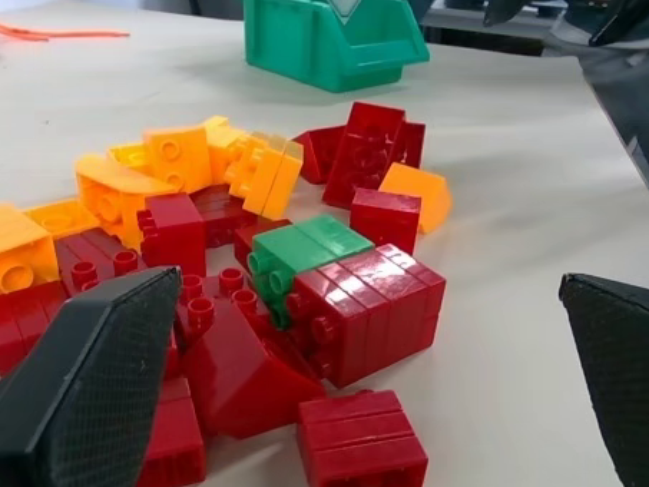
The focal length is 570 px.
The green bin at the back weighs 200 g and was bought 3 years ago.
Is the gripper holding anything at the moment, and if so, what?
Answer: Nothing, its jaws are open
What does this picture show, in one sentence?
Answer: A robot gripper's dark jaws are open over a pile of red, yellow and green toy bricks on a pale table, with a green plastic bin behind them.
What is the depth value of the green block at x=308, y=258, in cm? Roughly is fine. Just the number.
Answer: 21
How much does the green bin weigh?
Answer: The green bin weighs 200 g.
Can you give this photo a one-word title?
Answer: Bricks
